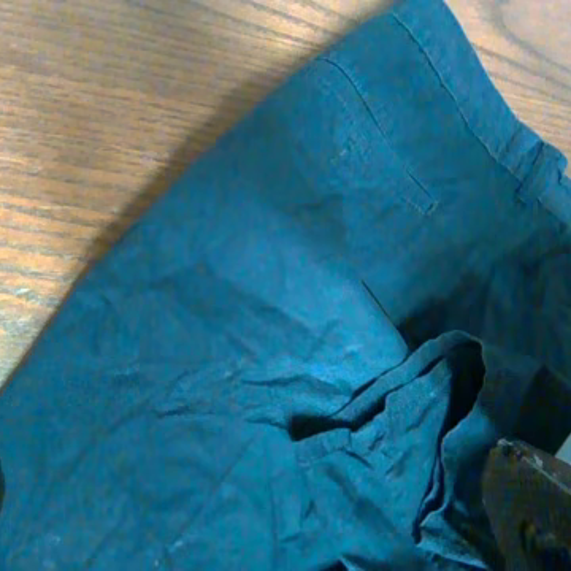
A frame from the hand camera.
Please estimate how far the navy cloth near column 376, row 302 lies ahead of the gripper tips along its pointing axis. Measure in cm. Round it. Around 20 centimetres forward.
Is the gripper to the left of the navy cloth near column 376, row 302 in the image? yes
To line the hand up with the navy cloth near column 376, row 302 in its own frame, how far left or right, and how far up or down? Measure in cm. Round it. It's 8 centimetres right and 7 centimetres down.
